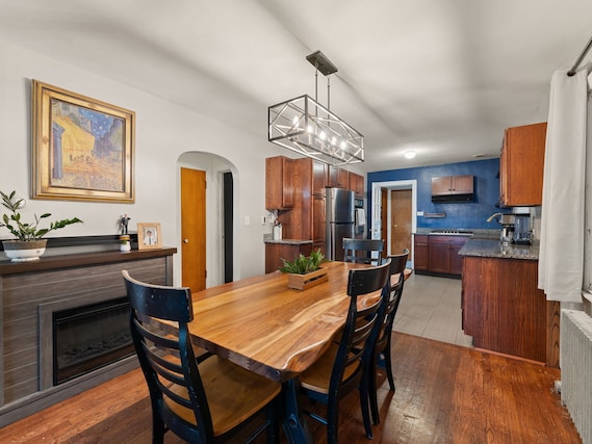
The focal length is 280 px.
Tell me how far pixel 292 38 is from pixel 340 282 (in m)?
1.73

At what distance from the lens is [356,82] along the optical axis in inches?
97.4

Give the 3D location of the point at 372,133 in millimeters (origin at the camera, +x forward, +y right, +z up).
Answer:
(3944, 1096, 1260)

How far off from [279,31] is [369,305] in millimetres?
1791

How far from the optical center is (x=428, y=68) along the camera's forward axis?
225cm

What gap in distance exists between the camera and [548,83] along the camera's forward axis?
251 cm

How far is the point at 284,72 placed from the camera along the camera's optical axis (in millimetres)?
2286

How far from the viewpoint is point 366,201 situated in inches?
270

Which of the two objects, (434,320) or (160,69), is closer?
(160,69)

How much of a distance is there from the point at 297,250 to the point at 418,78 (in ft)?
8.03

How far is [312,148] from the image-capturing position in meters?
2.25

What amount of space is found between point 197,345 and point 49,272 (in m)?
1.47

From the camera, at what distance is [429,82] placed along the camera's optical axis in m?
2.49

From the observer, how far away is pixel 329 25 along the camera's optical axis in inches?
68.3

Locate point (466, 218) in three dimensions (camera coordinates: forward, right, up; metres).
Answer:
(6.07, 3.72, 0.07)

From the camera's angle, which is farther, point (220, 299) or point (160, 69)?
point (160, 69)

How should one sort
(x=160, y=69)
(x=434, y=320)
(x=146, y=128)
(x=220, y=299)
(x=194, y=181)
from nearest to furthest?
(x=220, y=299) → (x=160, y=69) → (x=146, y=128) → (x=434, y=320) → (x=194, y=181)

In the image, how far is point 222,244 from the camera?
4592 millimetres

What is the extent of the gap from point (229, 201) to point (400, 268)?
3.34 meters

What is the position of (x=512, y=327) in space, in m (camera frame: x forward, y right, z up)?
(2.46, 1.91, -0.93)

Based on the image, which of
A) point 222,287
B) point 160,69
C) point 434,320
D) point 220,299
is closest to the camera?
point 220,299

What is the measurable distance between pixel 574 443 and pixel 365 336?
1341 millimetres
